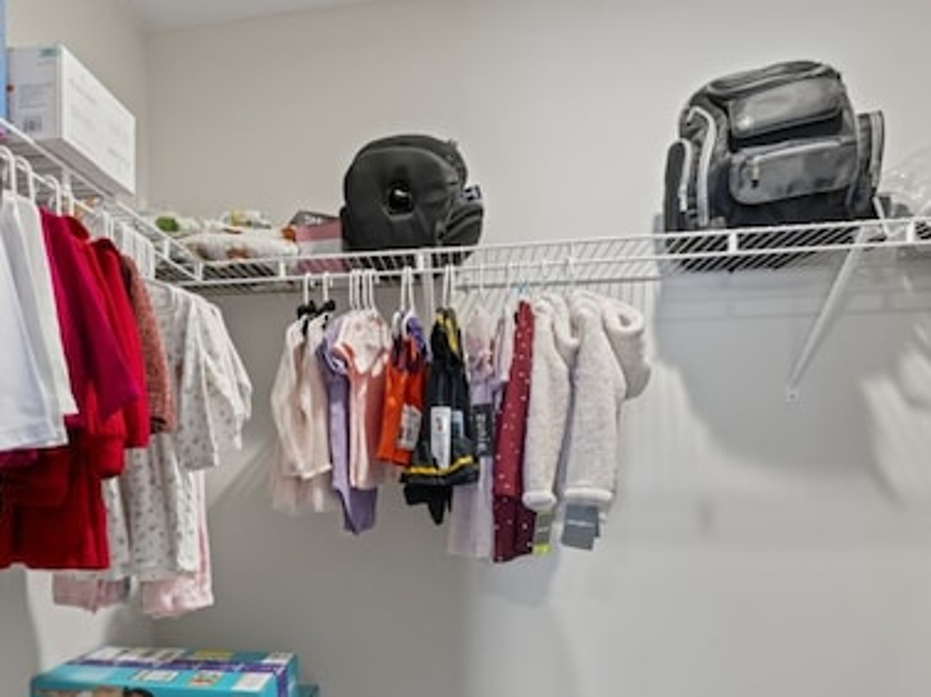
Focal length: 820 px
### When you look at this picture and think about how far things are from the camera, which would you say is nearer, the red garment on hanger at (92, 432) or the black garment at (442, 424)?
The red garment on hanger.

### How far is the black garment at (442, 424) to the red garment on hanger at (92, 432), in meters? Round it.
Around 0.7 metres.

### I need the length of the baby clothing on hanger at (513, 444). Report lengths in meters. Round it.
Around 0.5 metres.

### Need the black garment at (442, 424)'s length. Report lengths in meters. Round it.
Around 0.4 metres.

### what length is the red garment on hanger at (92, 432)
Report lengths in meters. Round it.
Around 0.4 metres.

